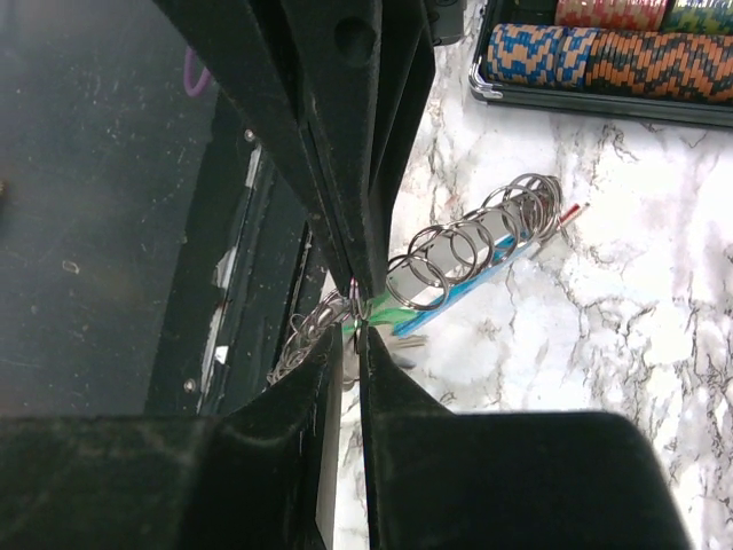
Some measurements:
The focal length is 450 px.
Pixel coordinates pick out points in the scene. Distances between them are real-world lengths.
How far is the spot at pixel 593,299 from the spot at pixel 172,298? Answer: roughly 367 millimetres
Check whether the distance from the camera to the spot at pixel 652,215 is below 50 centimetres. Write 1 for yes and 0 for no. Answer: 1
